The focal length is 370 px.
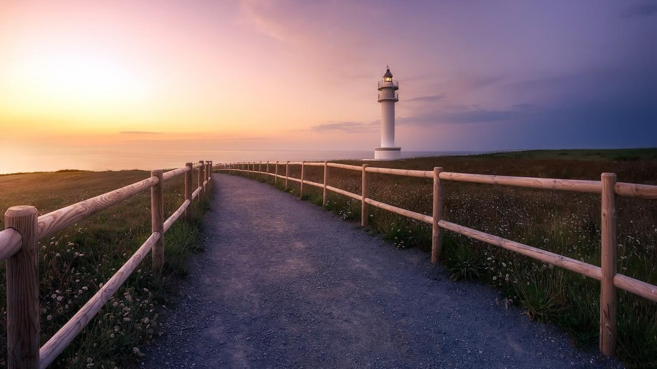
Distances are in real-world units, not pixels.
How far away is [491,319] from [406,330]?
95 cm

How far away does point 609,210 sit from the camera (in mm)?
3125

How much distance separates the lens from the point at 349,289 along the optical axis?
15.9 feet

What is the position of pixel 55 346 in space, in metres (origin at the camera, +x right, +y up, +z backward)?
(-1.66, -0.99, -2.23)

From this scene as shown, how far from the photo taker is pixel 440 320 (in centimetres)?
397

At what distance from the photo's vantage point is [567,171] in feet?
61.2

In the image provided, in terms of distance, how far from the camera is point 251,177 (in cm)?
2630

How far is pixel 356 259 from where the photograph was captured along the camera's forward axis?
606 centimetres

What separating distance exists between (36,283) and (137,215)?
6.37m

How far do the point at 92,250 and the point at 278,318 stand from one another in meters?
2.87

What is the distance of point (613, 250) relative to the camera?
3.08 meters

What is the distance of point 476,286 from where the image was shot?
15.4 feet

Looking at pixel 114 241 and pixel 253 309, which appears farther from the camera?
pixel 114 241

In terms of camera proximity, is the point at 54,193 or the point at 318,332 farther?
the point at 54,193

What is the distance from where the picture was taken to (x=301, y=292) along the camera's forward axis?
472cm

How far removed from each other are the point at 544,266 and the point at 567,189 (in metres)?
0.95

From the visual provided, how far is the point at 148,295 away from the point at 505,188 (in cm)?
1458

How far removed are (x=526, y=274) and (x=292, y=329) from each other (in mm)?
2739

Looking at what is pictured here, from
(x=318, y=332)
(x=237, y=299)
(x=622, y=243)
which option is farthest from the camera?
(x=622, y=243)

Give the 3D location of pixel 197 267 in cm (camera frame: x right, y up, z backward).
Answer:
(-195, -125, -549)

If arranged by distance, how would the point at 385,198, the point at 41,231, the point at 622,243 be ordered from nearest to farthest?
the point at 41,231 → the point at 622,243 → the point at 385,198

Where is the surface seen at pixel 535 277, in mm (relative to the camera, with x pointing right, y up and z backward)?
(2362, -1057, -4188)
